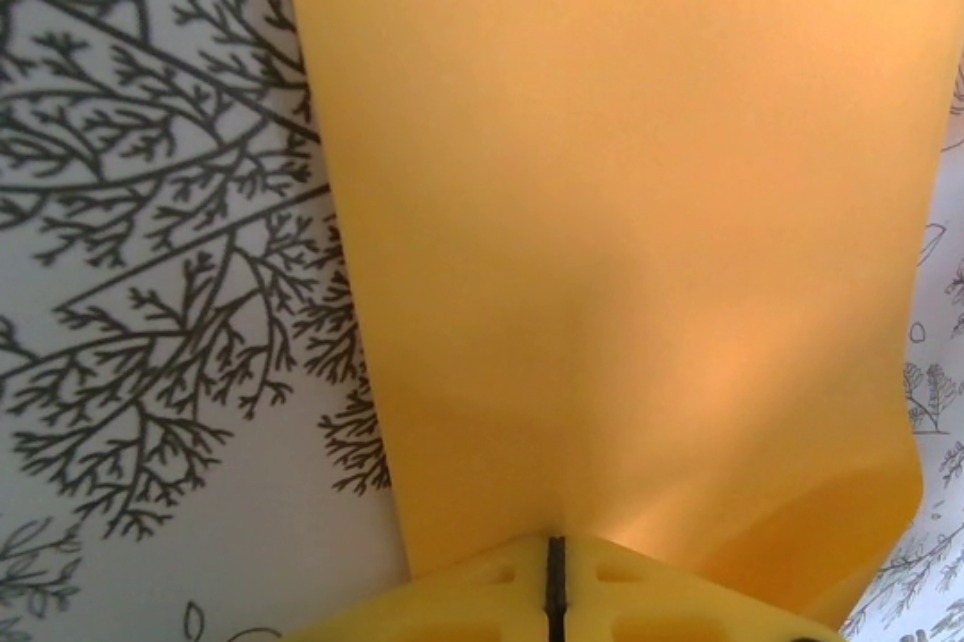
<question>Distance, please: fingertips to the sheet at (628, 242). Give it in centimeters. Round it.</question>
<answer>5 cm</answer>
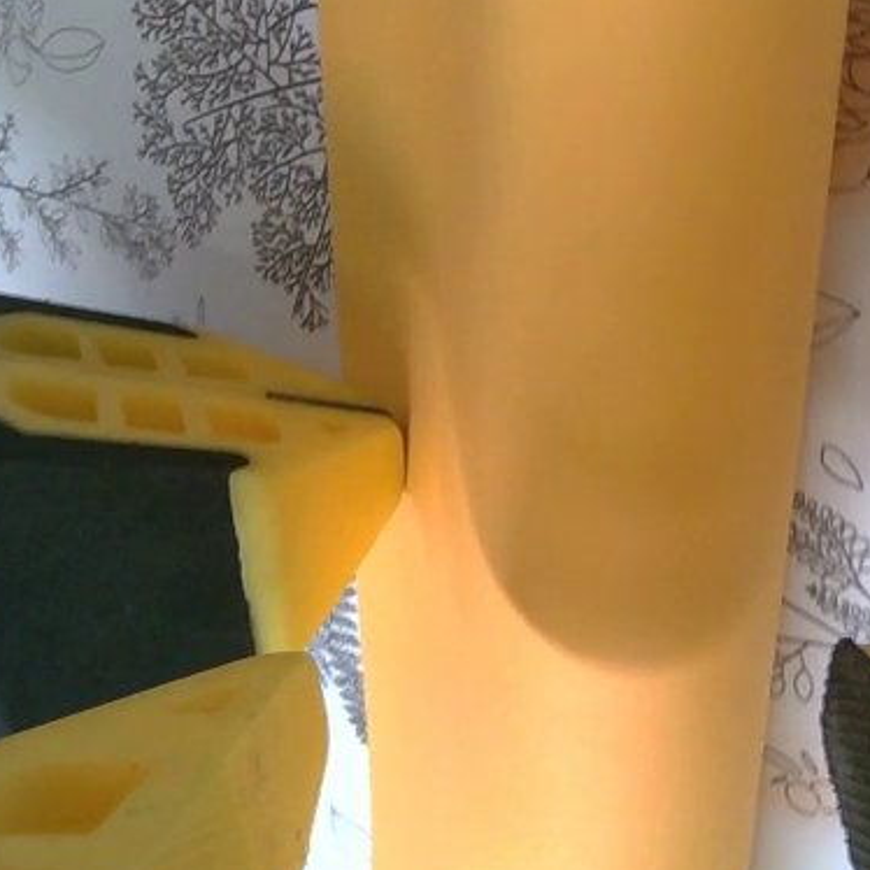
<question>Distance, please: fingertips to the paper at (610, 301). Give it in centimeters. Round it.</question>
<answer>4 cm</answer>
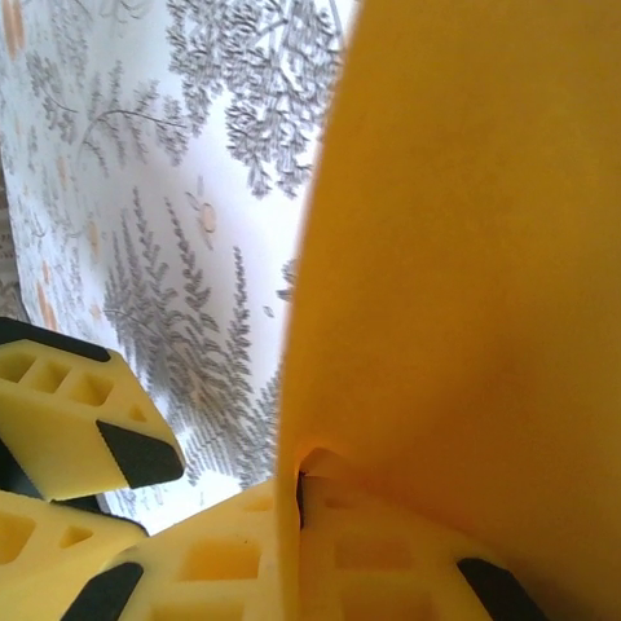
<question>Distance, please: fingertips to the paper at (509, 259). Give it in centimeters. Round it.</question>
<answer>6 cm</answer>
